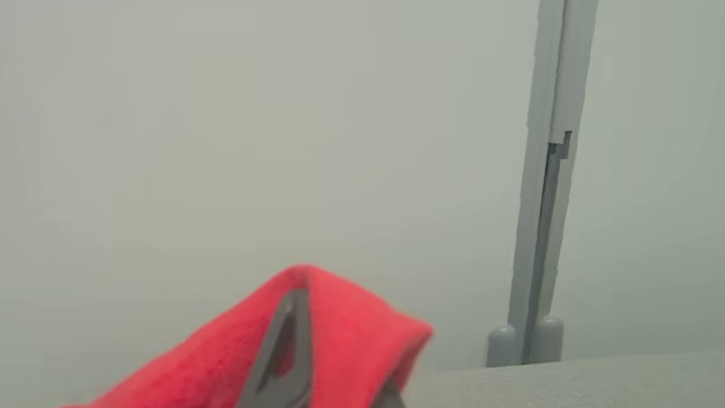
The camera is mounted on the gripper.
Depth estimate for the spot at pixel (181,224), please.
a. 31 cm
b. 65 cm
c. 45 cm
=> b.
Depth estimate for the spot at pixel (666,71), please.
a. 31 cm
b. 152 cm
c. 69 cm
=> c.
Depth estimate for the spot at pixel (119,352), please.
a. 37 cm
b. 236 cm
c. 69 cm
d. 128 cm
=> c.
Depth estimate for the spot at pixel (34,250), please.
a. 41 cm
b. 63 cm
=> b.
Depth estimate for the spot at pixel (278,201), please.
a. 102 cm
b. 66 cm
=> b.
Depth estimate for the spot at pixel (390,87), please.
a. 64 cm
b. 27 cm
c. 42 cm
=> a.
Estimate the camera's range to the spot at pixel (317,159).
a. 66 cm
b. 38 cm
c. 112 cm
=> a.
